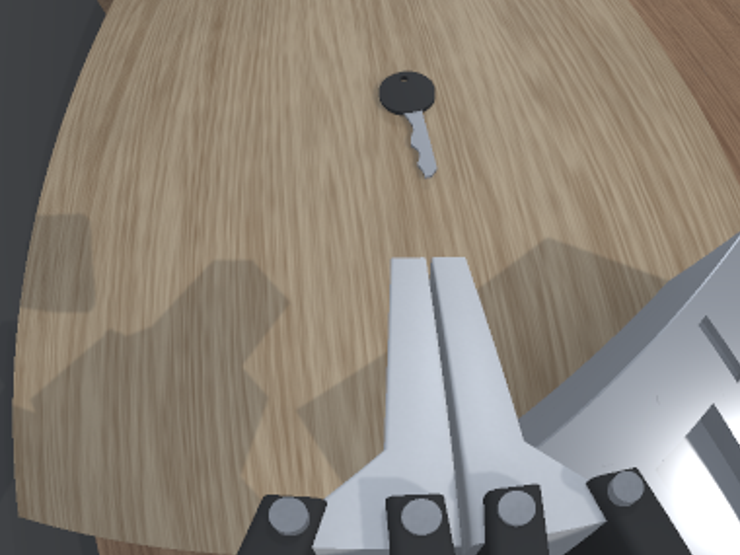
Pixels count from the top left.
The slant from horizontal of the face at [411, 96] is 0 deg.
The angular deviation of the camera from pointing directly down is 19 deg.
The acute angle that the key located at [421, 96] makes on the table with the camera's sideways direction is 73 deg.
